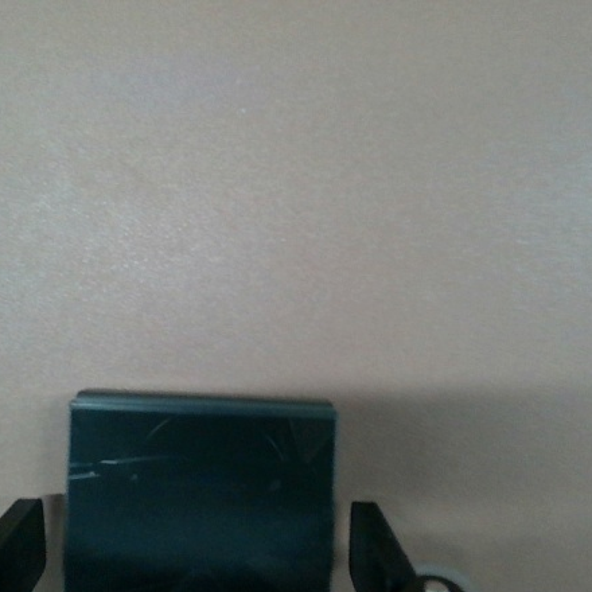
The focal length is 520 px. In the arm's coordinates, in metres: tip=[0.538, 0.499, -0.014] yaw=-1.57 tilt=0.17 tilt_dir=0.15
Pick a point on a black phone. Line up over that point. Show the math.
Black phone: pixel (201, 497)
Where the gripper would land: (201, 514)
Error right in the picture ≈ 0.002 m
Error up in the picture ≈ 0.012 m
Picture right, in the arm's axes = (cos(yaw), sin(yaw)) = (cos(-1.57), sin(-1.57)) = (0.001, -1.000)
Picture up, in the arm's axes = (-sin(yaw), cos(yaw)) = (1.000, 0.001)
Move = error right × picture right + error up × picture up = 0.002 × (0.001, -1.000) + 0.012 × (1.000, 0.001) = (0.012, -0.002) m
Target = tip + move = (0.538, 0.499) + (0.012, -0.002) = (0.550, 0.497) m
Distance to move = √(0.012² + (-0.002)²) = 0.012 m
Lined up before the move (within 0.02 m)? 0.012 < 0.02, so yes
